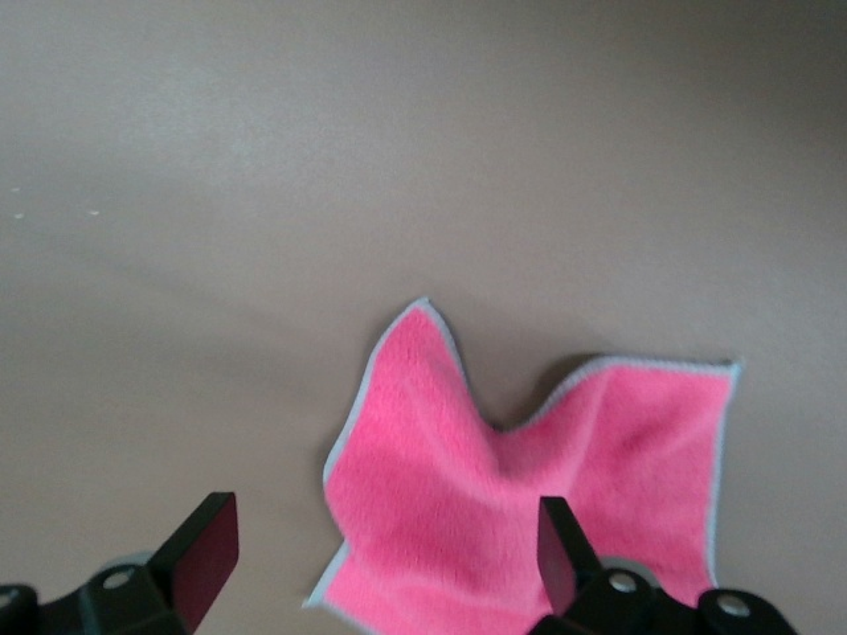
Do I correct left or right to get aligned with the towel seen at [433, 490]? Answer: Right
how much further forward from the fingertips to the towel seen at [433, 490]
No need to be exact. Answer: 10 cm
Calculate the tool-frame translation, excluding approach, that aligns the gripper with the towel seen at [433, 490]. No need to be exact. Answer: 2 cm right and 4 cm down
